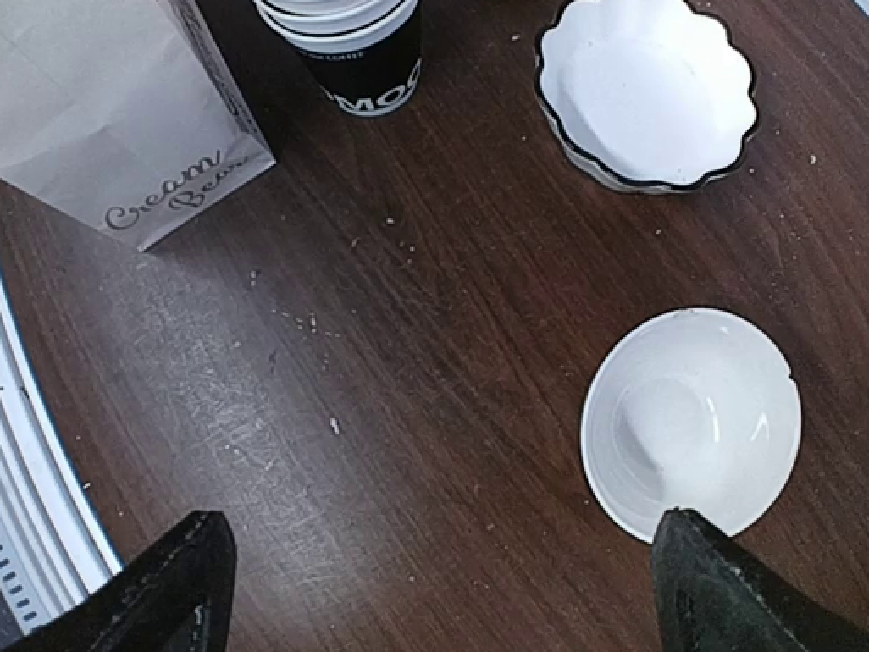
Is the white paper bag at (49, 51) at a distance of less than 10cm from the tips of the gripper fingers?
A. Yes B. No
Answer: B
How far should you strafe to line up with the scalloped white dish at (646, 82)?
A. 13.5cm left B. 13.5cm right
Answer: B
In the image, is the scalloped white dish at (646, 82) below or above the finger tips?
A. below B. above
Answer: B
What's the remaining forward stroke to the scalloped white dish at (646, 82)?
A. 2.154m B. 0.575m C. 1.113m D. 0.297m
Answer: D
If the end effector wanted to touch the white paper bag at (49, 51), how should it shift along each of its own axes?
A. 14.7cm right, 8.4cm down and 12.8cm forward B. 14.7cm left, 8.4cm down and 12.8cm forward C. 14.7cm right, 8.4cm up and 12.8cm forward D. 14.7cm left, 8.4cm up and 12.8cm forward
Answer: D
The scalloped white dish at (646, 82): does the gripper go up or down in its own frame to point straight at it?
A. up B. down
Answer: A
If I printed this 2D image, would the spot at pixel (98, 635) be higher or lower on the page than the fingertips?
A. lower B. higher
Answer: A
